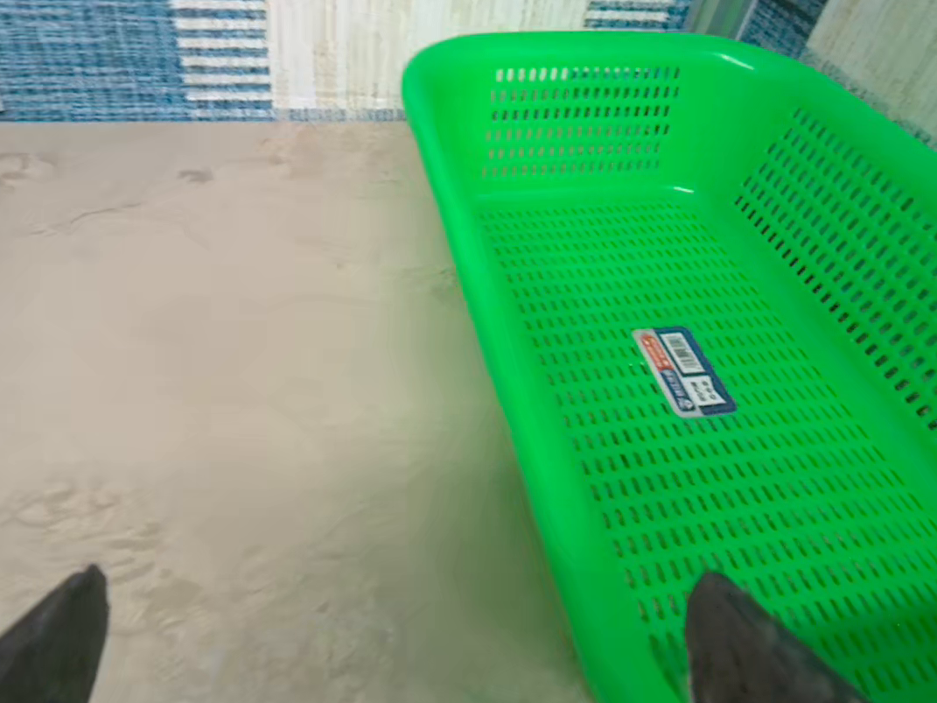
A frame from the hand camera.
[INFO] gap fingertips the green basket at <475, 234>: 0.159 metres
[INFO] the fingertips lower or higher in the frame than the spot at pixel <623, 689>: higher
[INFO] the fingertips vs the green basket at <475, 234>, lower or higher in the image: lower
